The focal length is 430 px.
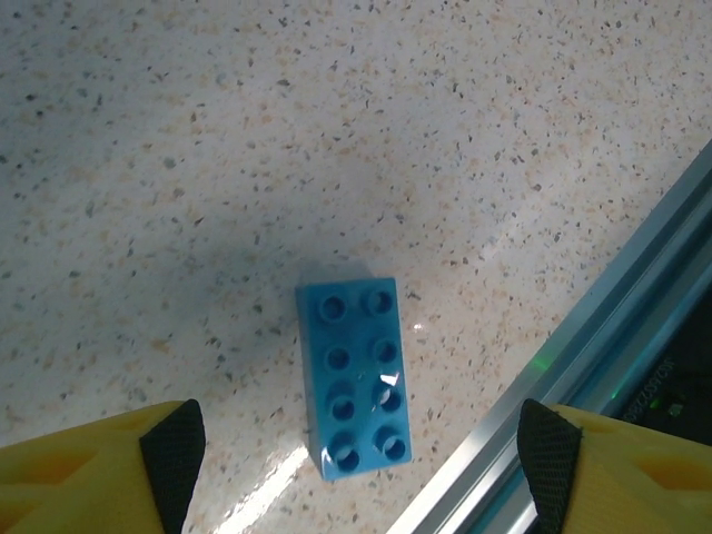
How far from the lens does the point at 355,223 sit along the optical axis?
0.164 metres

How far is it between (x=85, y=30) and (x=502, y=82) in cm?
15.8

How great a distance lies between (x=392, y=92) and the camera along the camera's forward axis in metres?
0.170

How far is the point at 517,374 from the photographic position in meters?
0.183

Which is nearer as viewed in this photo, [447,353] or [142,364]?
[142,364]

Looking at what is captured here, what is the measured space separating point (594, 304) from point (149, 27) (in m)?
0.212

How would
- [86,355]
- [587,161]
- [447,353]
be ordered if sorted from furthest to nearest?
[587,161]
[447,353]
[86,355]

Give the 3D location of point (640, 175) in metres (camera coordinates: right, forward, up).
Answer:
(0.138, 0.208, 0.044)

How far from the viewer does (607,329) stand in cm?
20.2

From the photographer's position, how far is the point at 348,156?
164 millimetres

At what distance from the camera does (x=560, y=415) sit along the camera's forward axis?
0.080 m

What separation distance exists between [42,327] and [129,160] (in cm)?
5.9

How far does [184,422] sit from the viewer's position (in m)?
0.083

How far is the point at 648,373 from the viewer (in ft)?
0.664

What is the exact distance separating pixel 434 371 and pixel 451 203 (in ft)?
0.222

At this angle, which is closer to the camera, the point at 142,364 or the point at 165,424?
the point at 165,424

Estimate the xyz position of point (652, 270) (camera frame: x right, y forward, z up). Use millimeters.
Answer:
(146, 211, -2)
